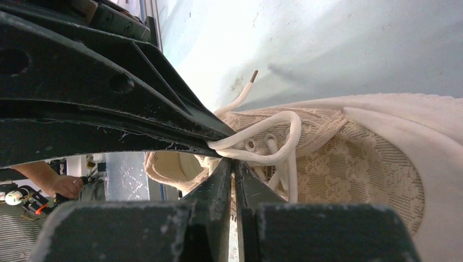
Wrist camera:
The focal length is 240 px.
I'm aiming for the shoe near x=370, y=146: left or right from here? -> Right.
